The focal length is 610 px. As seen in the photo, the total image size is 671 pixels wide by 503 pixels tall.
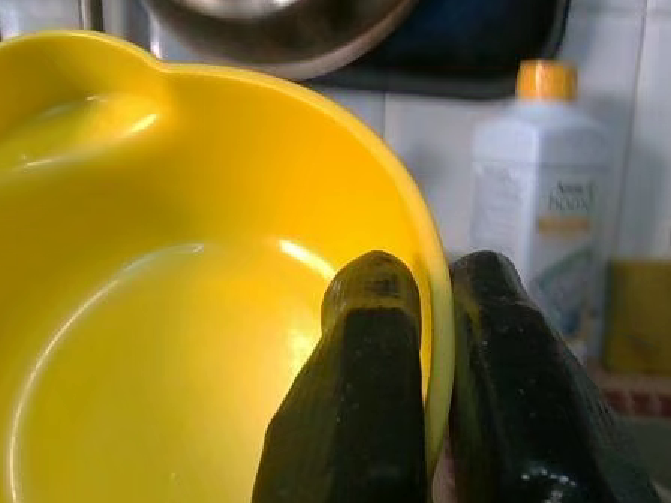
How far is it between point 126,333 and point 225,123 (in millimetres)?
60

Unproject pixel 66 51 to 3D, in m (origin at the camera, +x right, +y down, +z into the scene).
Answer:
(-0.059, -0.044, 0.136)

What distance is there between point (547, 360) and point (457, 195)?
423 mm

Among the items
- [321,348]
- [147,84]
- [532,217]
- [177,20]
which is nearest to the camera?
[321,348]

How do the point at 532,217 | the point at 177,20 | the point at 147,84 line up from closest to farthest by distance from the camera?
the point at 147,84, the point at 532,217, the point at 177,20

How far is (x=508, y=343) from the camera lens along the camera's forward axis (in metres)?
0.068

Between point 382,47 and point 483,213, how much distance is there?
136 millimetres

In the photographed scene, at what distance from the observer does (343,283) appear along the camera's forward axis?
0.280 feet

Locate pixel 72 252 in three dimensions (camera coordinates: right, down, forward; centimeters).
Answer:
(-6.6, 0.0, 15.6)

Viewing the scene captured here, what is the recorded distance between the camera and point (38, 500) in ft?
0.467

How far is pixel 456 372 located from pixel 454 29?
38.1cm

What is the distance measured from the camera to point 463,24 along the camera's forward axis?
409 millimetres

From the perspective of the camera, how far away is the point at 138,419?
14.6 centimetres

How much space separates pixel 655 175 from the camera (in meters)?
0.457

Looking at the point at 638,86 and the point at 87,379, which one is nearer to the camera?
the point at 87,379

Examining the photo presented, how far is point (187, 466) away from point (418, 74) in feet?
1.179

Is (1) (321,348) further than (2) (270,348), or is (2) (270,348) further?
(2) (270,348)

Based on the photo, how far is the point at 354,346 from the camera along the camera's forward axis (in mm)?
69

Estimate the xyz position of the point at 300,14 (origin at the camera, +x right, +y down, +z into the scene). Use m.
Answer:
(-0.023, -0.157, 0.397)

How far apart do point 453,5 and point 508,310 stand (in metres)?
0.376

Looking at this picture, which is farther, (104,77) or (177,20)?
(177,20)

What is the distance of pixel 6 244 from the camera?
0.491 feet

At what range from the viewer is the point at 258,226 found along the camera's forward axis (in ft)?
0.498
